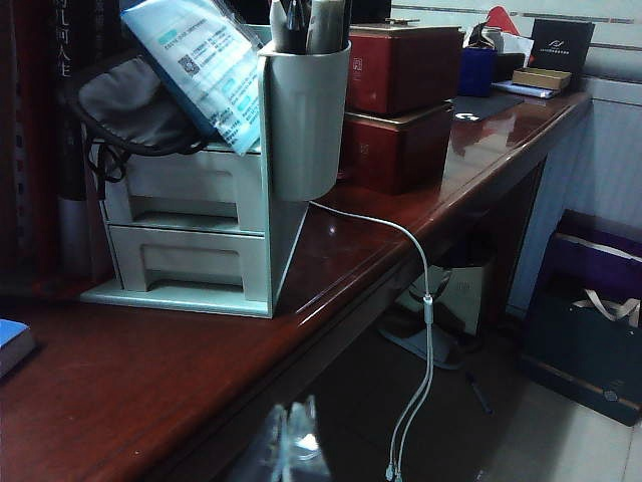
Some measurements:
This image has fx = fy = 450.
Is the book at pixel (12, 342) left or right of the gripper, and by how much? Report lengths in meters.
Left: 0.197 m
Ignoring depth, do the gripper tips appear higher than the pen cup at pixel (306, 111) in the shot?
No
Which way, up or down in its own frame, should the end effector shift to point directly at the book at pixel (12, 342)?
Down
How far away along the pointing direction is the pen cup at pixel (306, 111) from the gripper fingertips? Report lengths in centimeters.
22.6 cm
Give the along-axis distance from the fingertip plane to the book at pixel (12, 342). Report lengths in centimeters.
15.0 cm
